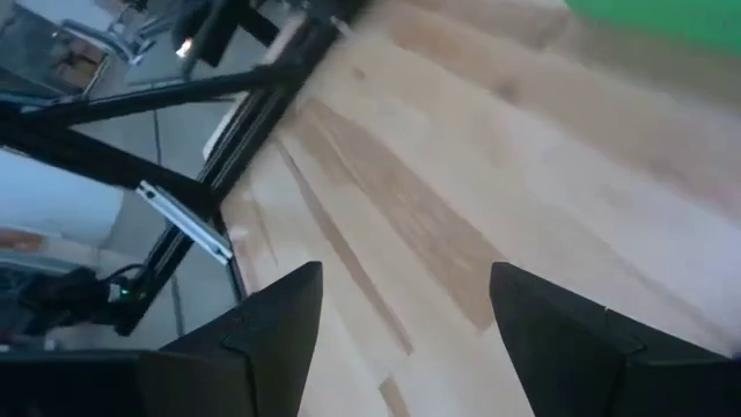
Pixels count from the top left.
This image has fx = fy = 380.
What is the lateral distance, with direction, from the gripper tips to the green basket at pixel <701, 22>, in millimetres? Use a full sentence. Centering the tool tip on the green basket at pixel <701, 22> calls for a sideways translation of 159 millimetres right.
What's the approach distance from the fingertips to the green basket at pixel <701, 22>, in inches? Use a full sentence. The fingertips would draw level with the green basket at pixel <701, 22> after a forward move of 4.6 inches.
